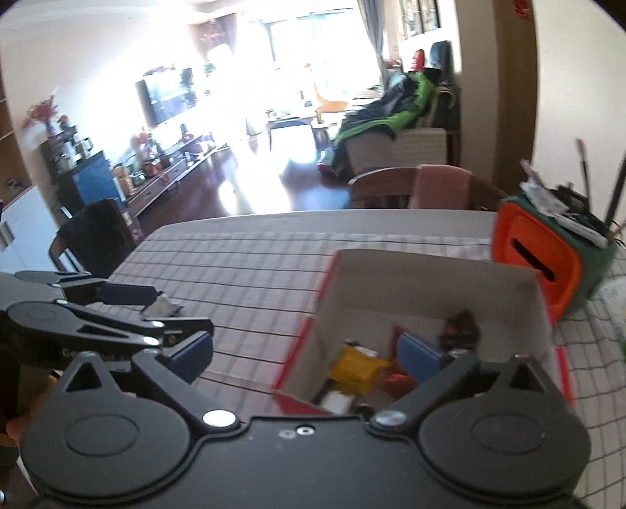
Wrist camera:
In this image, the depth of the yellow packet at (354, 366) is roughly 0.31 meters.
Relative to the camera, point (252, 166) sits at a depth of 3.38 meters.
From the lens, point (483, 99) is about 1.47 meters away.
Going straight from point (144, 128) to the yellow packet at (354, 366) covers 3.54 meters.
